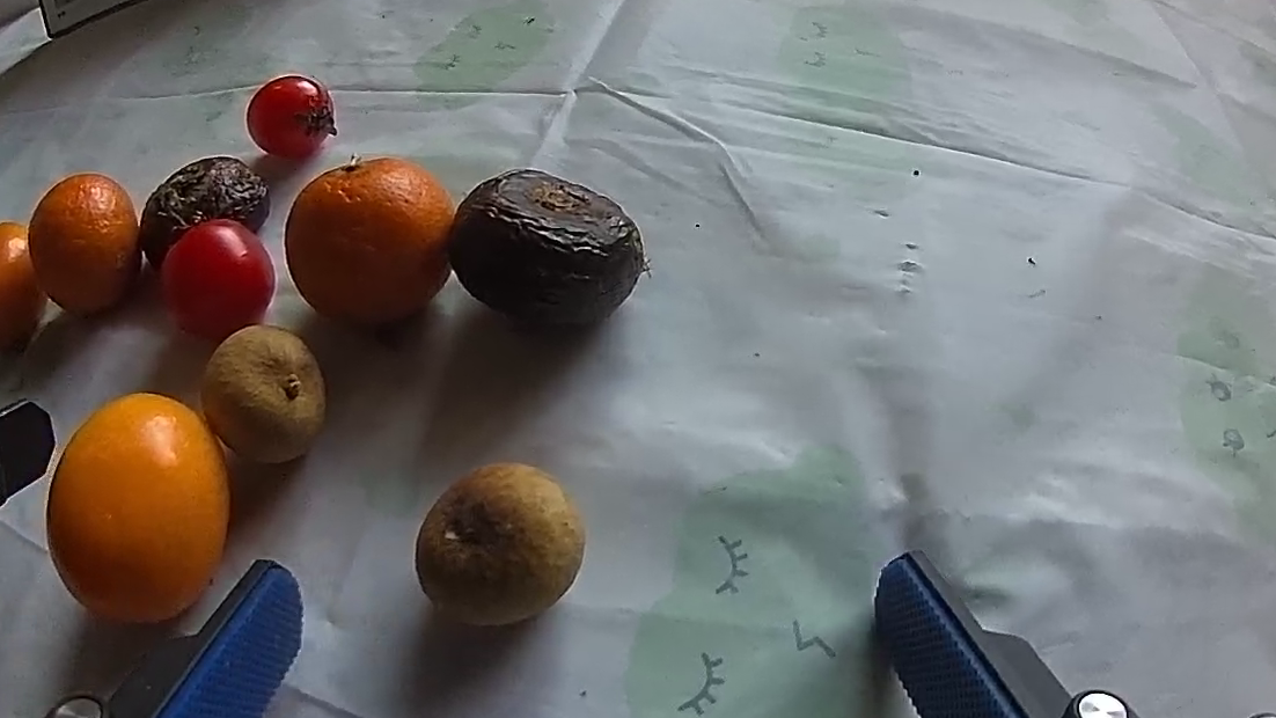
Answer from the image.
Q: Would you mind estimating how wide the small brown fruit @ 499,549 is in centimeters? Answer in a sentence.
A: In reality, the small brown fruit @ 499,549 is 2.7 centimetres wide.
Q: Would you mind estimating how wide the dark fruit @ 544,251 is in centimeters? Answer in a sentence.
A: In reality, the dark fruit @ 544,251 is 3.9 centimetres wide.
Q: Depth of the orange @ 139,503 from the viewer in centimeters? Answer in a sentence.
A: Looking through the camera, the orange @ 139,503 is about 10.4 centimetres away.
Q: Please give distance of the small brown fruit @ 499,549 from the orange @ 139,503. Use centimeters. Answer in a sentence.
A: distance from the small brown fruit @ 499,549 to the orange @ 139,503 is roughly 6.4 centimetres
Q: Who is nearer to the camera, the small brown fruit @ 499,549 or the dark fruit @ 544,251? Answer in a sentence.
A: Between the small brown fruit @ 499,549 and the dark fruit @ 544,251, the lens is nearest to the small brown fruit.
